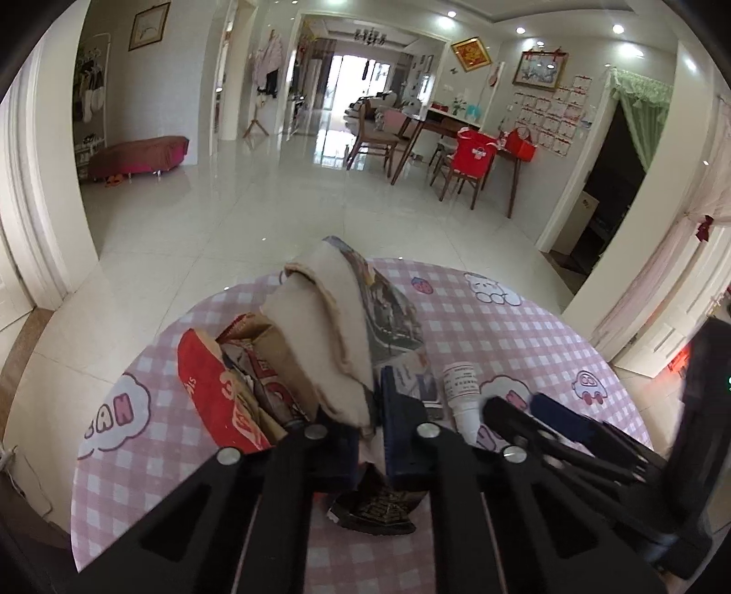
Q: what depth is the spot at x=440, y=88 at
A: 2981 millimeters.
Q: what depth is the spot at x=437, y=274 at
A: 288 millimeters.
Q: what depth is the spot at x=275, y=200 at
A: 1817 millimeters.
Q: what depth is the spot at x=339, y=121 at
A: 4078 millimeters.
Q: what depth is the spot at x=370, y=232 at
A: 1734 millimeters.
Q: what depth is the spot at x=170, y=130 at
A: 1746 millimeters.
